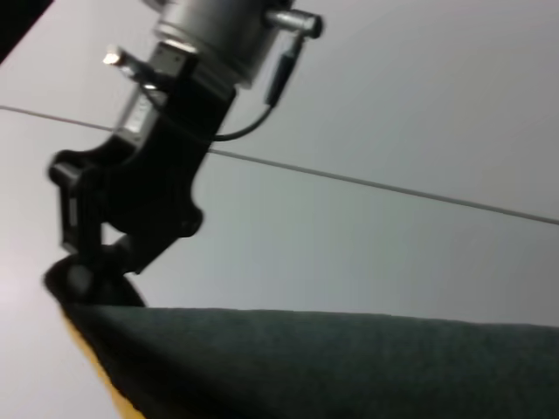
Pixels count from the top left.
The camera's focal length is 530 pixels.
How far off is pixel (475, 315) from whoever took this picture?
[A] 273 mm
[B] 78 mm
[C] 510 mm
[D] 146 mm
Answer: [C]
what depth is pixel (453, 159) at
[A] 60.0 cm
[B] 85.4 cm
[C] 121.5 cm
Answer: [A]
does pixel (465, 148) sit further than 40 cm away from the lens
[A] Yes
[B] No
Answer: [A]
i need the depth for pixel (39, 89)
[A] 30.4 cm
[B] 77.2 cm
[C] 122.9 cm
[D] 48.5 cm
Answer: [B]
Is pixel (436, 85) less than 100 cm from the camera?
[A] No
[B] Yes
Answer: [B]
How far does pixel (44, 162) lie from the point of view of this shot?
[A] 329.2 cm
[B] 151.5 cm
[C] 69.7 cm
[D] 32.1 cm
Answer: [C]
